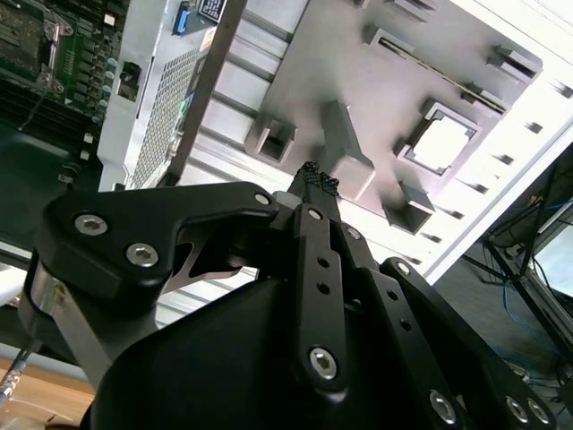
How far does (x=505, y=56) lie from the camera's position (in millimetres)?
305

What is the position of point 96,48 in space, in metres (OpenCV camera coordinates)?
(-0.169, -0.147, 0.315)

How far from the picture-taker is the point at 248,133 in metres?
0.373

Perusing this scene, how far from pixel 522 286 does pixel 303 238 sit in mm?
1227

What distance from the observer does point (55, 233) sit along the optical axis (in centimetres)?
6.9

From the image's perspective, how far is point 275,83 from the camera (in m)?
0.342

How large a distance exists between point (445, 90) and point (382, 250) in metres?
0.201

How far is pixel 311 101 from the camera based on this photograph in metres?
0.349

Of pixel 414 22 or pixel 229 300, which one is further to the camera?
pixel 414 22

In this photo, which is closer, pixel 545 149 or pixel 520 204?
pixel 545 149

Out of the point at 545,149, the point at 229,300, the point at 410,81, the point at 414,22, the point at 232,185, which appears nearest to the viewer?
the point at 229,300

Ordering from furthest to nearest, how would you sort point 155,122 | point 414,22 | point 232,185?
point 414,22, point 155,122, point 232,185

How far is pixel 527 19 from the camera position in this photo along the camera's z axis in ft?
1.008

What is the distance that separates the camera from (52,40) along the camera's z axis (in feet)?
1.026

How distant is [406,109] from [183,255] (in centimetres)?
31.3

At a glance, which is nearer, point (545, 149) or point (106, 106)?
point (106, 106)

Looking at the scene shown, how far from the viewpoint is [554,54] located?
32.2 cm

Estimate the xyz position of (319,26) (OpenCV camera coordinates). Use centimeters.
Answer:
(3.0, -16.6, 31.4)

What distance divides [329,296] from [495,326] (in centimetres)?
197.2

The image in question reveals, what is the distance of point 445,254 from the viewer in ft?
1.481

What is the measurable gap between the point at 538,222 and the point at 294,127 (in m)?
1.140

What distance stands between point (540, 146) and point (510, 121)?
0.154ft

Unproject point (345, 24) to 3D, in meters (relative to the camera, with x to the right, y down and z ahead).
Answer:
(0.053, -0.167, 0.312)
